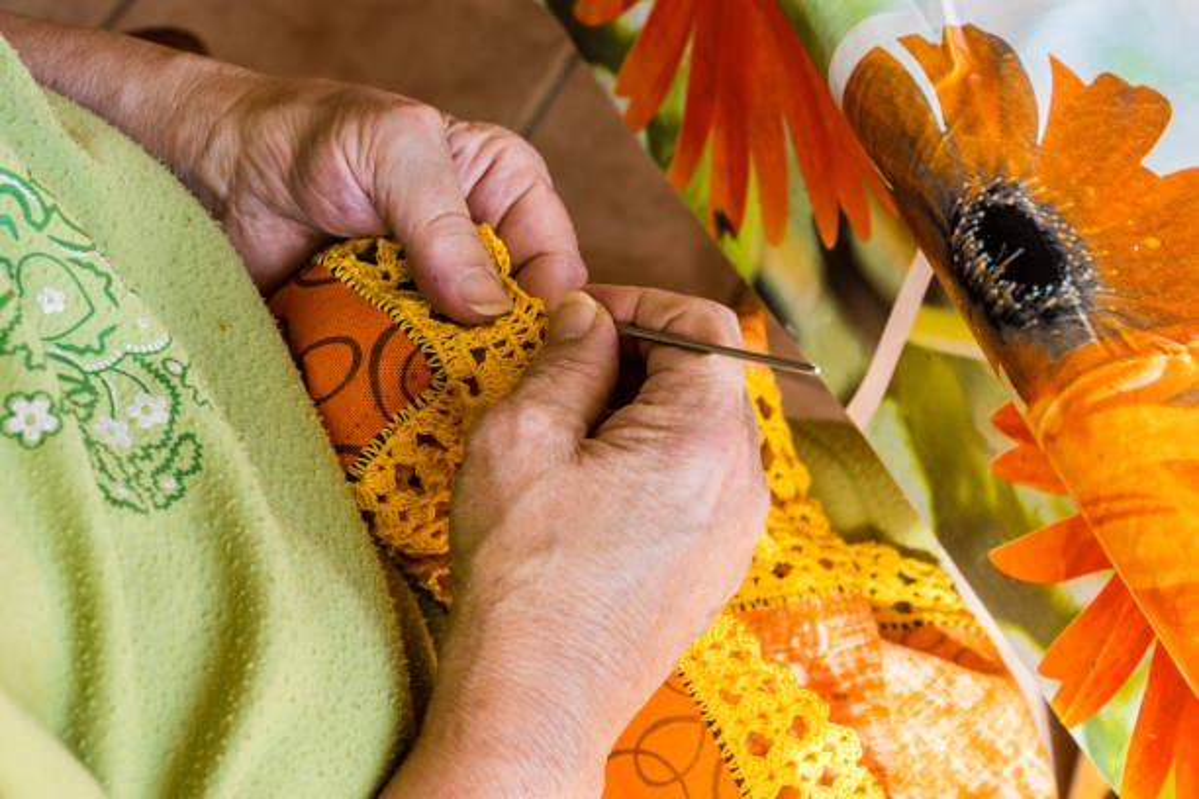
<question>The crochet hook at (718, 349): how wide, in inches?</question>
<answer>0.1 inches</answer>
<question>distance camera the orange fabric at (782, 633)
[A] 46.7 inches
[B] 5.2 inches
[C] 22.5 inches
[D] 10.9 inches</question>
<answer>C</answer>
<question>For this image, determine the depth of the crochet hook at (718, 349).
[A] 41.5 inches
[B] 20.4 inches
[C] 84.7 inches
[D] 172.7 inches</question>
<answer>B</answer>
